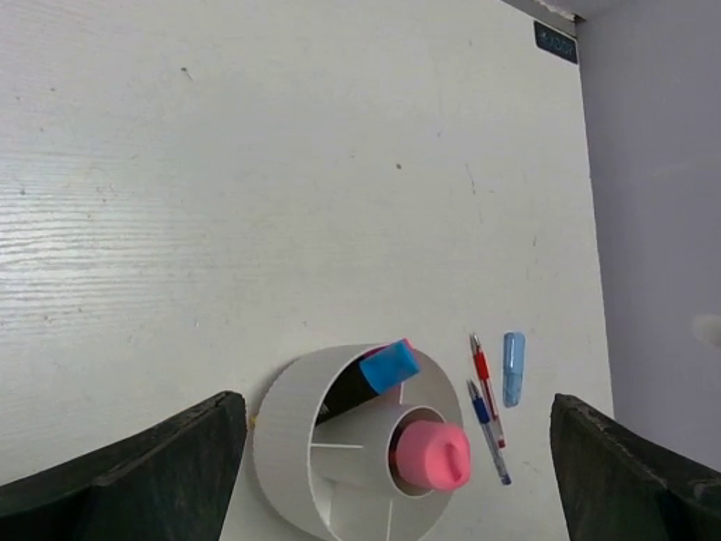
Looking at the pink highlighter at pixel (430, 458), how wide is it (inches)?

1.9 in

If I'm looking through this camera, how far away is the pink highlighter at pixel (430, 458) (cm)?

33.8 cm

